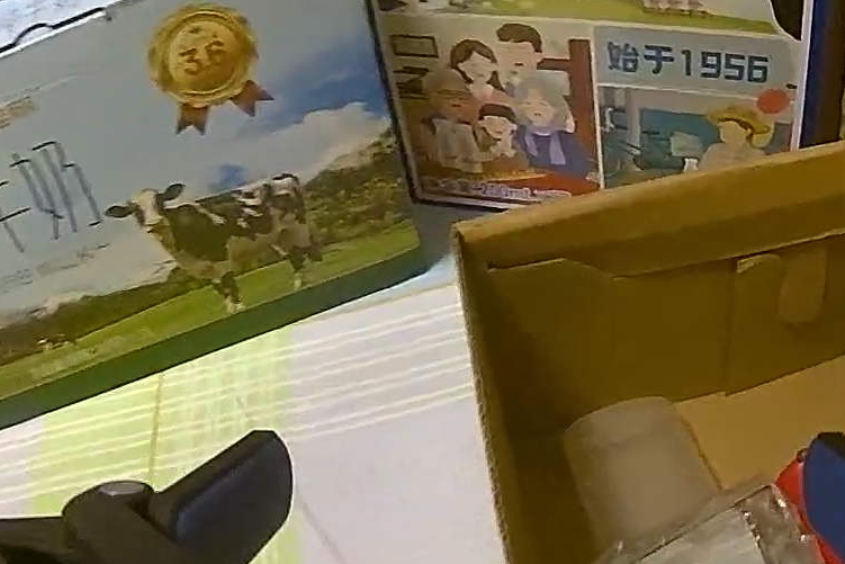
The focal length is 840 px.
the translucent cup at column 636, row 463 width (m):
0.055
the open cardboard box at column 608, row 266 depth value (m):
0.302
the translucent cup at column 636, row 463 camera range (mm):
322
